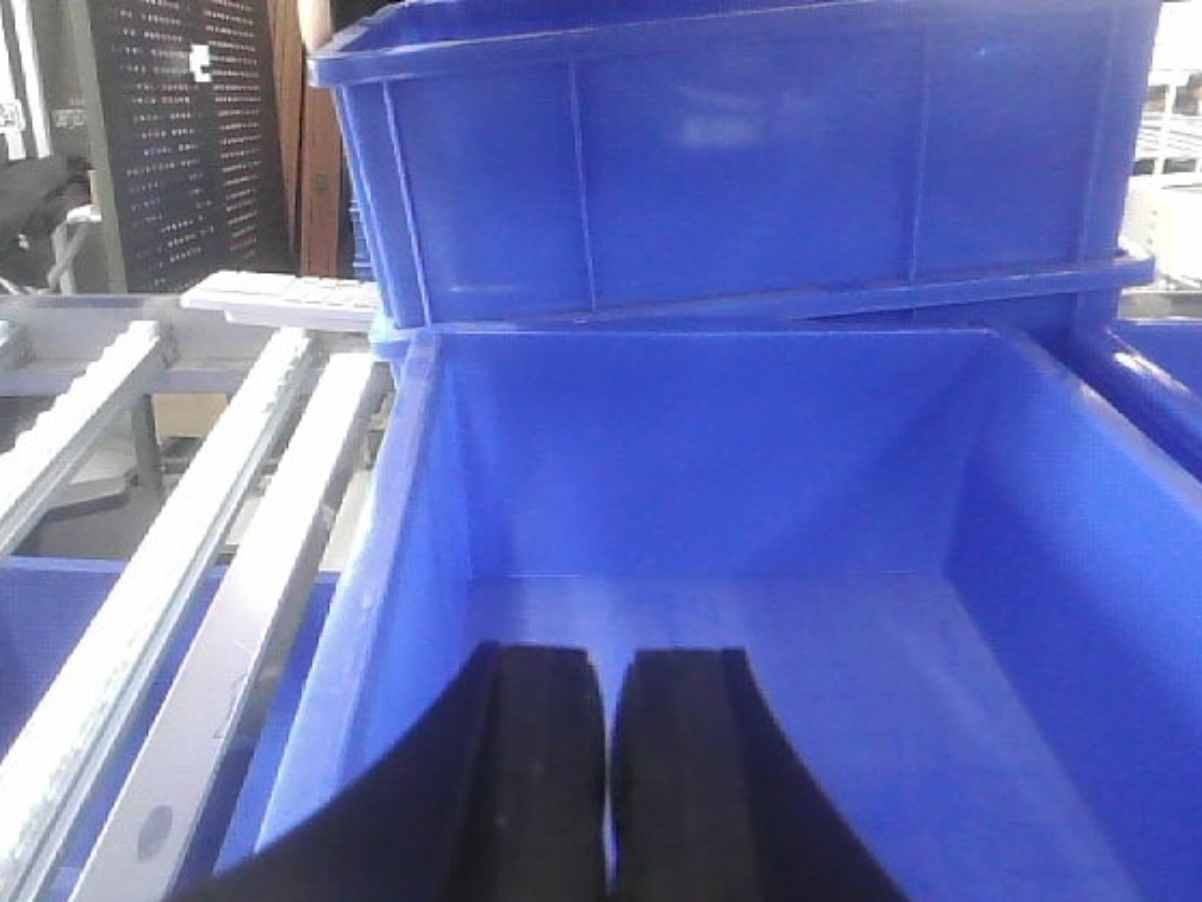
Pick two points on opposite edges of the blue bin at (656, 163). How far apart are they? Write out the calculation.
Actual span ≈ 43.0 cm
Edge pixels: (352, 163), (1129, 163)
Span in pixels = 1129 - 352 = 777 px
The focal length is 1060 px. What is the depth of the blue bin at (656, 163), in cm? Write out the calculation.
Depth = focal length * actual span / span in pixels = 1060 * 43.0 / 777 = 58.7 cm
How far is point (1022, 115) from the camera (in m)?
0.586
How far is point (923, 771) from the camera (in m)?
0.537
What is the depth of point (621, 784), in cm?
9.3
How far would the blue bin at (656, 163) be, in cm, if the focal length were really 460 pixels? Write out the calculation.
Depth = focal length * actual span / span in pixels = 460 * 43.0 / 777 = 25.5 cm
